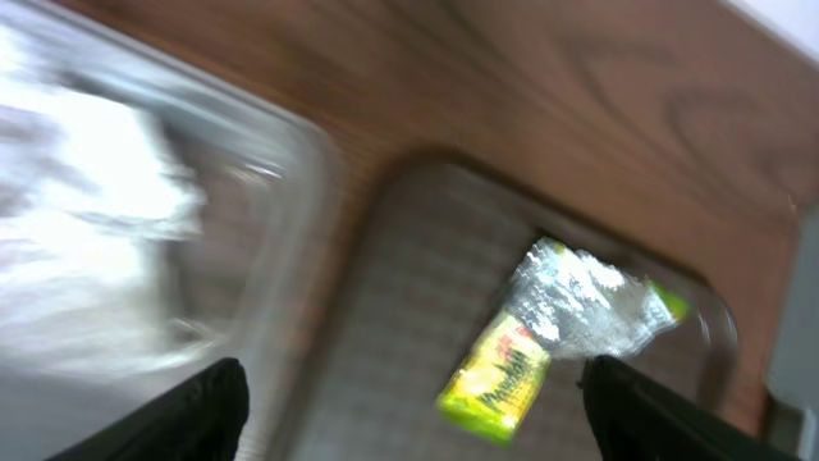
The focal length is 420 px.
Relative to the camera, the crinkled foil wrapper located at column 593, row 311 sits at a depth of 0.288 metres.
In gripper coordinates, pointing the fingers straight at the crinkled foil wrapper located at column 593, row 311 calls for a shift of 0.126 metres to the right and 0.105 metres down.
